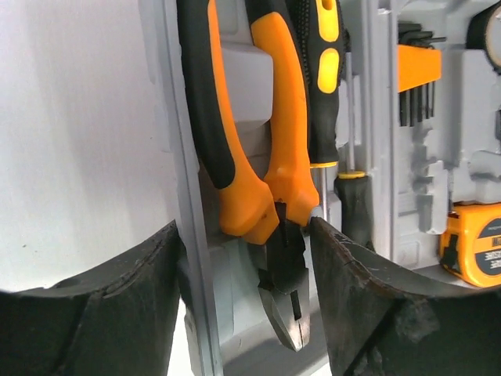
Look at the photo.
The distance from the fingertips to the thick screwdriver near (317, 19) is 9.7 centimetres.
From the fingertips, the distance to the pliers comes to 2.7 centimetres.
